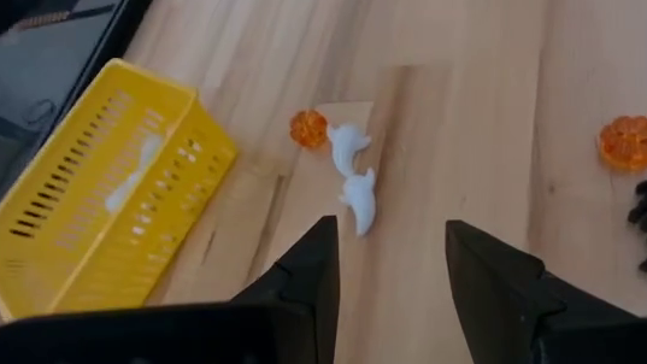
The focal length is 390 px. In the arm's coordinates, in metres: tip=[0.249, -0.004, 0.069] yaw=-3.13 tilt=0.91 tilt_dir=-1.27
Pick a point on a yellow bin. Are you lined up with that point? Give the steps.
Yellow bin: pixel (94, 216)
Going straight down, the gripper lands at: (462, 295)
Error right in the image ≈ -0.257 m
Error up in the image ≈ 0.074 m
Image right, in the arm's axes = (cos(yaw), sin(yaw)) = (cos(-3.13), sin(-3.13)) = (-1.000, -0.012)
Image up, in the arm's axes = (-sin(yaw), cos(yaw)) = (0.012, -1.000)
Move = error right × image right + error up × image up = -0.257 × (-1.000, -0.012) + 0.074 × (0.012, -1.000) = (0.258, -0.071) m
New position = tip + move = (0.249, -0.004) + (0.258, -0.071) = (0.507, -0.075) m
Distance to move = √(0.258² + (-0.071)²) = 0.268 m
Lined up (within 0.02 m)? 0.268 ≥ 0.02, so no
